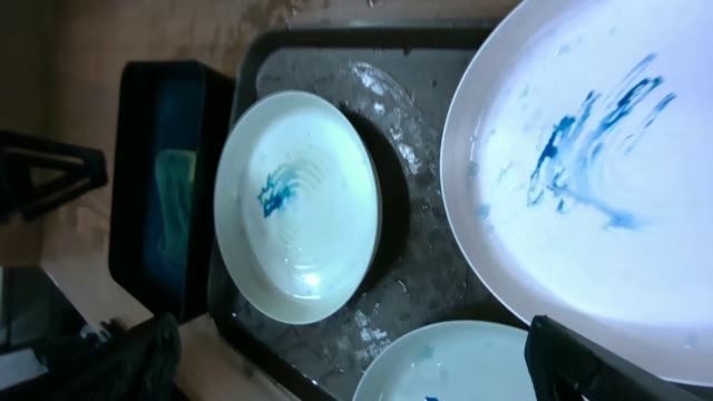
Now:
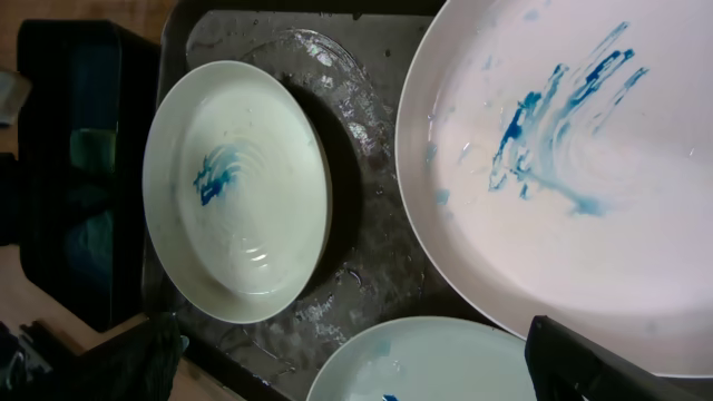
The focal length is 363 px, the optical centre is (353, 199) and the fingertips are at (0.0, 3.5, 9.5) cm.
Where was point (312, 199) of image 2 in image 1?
[363, 212]
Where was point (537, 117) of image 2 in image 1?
[572, 138]
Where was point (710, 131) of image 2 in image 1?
out of view
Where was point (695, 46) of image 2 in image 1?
out of view
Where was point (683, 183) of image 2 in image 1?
out of view
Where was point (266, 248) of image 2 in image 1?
[320, 257]
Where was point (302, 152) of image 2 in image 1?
[356, 170]
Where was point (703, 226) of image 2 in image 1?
out of view
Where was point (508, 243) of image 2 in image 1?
[546, 254]
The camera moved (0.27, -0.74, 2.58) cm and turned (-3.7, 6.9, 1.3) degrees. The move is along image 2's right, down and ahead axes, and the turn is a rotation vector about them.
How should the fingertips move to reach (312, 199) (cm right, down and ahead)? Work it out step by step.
Same point in image 1: (363, 212)
Lens distortion: small
Without the rotation = (363, 212) rotated by (3.7, -6.9, -1.3) degrees = (319, 189)
Disparity in y = 189 - 199 = -10 px
Pixels from centre = 189 - 199 = -10 px
Depth = (focal length · move down - pixels from centre · move ahead) / disparity = (363 · (-0.74) - (-10) · 2.58) / (-10) = (-268.62 - (-25.8)) / (-10) = -242.82 / (-10) = 24.3 cm
Right of the camera = (x - centre x) · depth / focal length = (312 - 353) · 24.3 / 363 = -2.7 cm
Down from the camera = (y - centre y) · depth / focal length = (199 - 199) · 24.3 / 363 = 0.0 cm
From the fingertips = (right, down, depth) - fingertips = (-2.7, 0.0, 24.3) - (0.0, 3.5, 9.5) = (-2.7, -3.5, 14.8) cm
Is that point where the fingertips would close? no
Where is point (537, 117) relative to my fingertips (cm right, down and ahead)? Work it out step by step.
Same point in image 1: (572, 138)
Lens distortion: small
Without the rotation = (572, 138) rotated by (3.7, -6.9, -1.3) degrees = (517, 114)
Disparity in x = 517 - 537 = -20 px
Pixels from centre = 517 - 353 = 164 px
Depth = (focal length · move right - pixels from centre · move ahead) / disparity = (363 · 0.27 - 164 · 2.58) / (-20) = (98.01 - 423.12) / (-20) = -325.11 / (-20) = 16.3 cm
Right of the camera = (x - centre x) · depth / focal length = (537 - 353) · 16.3 / 363 = 8.3 cm
Down from the camera = (y - centre y) · depth / focal length = (117 - 199) · 16.3 / 363 = -3.7 cm
From the fingertips = (right, down, depth) - fingertips = (8.3, -3.7, 16.3) - (0.0, 3.5, 9.5) = (8.3, -7.2, 6.8) cm
Is that point where the fingertips would close? no
